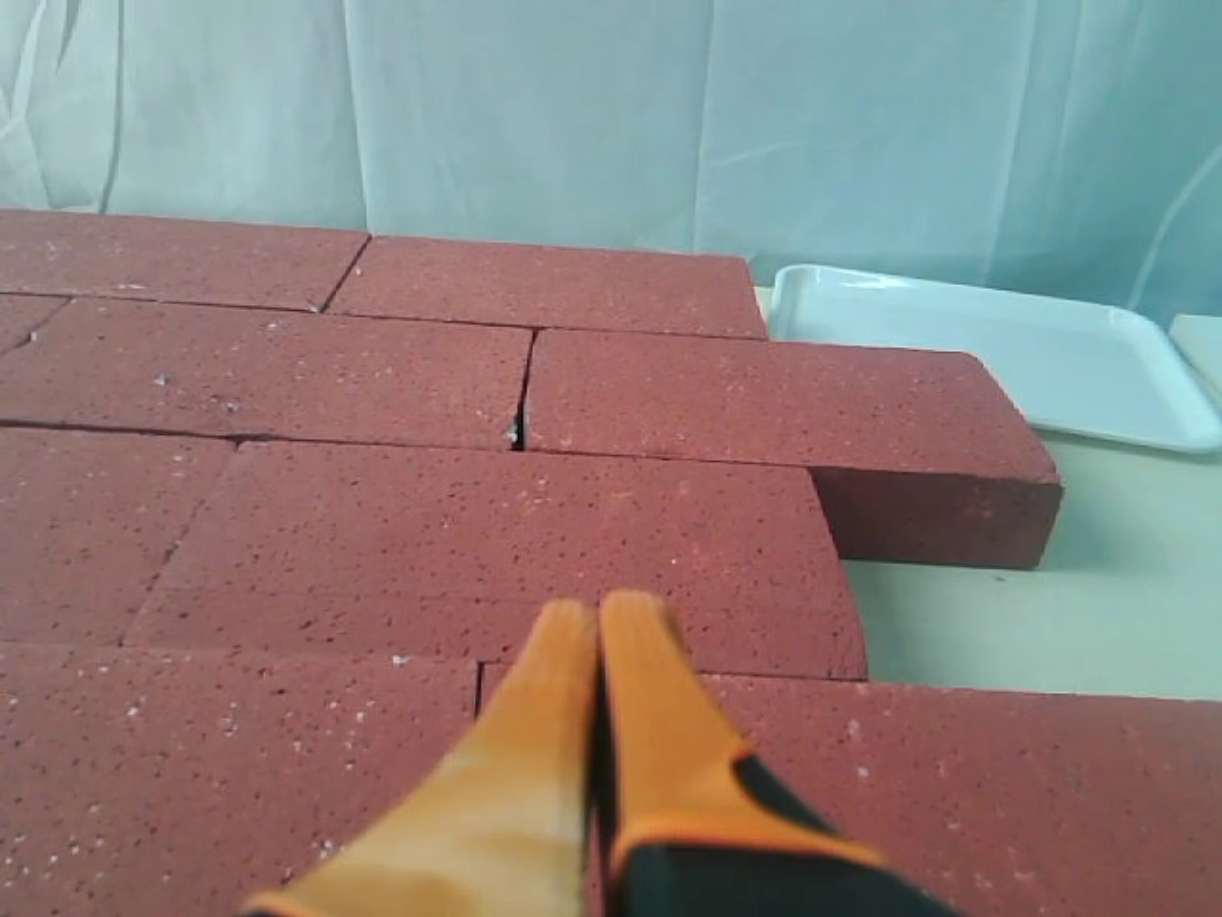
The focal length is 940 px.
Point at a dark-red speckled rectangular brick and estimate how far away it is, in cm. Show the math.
Position in the image: (405, 277)
Edges: (351, 274), (756, 298)
Apparent span = sqrt((756 - 351)^2 + (298 - 274)^2) = 406 px
Actual span ≈ 23.5 cm
Depth = focal length * actual span / apparent span = 940 * 23.5 / 406 = 54.4 cm
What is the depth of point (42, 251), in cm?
54.6
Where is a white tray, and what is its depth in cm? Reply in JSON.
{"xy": [1083, 367], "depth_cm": 61.4}
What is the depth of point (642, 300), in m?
0.541
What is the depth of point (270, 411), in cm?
41.3
